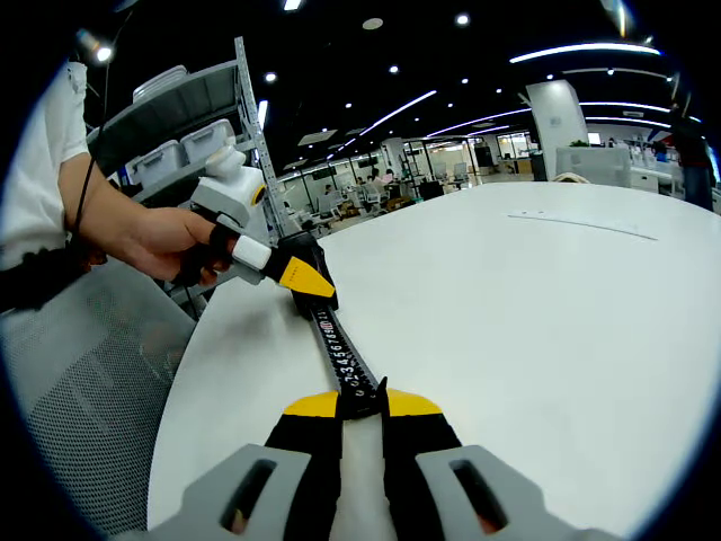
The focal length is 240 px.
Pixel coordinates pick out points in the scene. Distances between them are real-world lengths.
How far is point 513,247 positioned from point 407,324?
7.21 inches

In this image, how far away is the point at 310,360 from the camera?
0.18 m

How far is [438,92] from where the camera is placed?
373.3 cm

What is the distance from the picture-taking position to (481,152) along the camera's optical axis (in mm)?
4698

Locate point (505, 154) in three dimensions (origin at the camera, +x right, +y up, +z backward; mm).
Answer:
(3549, 3128, -4644)

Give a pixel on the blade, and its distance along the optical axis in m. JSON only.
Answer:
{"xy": [340, 355], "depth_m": 0.153}

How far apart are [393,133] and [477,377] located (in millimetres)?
6105

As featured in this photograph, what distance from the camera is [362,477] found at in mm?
82

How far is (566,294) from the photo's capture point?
14.5 centimetres

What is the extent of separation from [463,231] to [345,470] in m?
0.37

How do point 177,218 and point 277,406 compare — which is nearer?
point 277,406

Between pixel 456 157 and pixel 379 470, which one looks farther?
pixel 456 157

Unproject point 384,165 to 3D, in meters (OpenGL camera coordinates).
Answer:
(0.494, 2.733, -5.247)

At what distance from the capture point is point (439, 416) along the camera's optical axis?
7.6 cm

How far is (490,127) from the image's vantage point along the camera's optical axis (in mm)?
4514

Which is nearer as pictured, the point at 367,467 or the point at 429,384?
the point at 367,467

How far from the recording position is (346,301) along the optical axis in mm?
261

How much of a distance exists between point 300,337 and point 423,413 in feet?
0.53
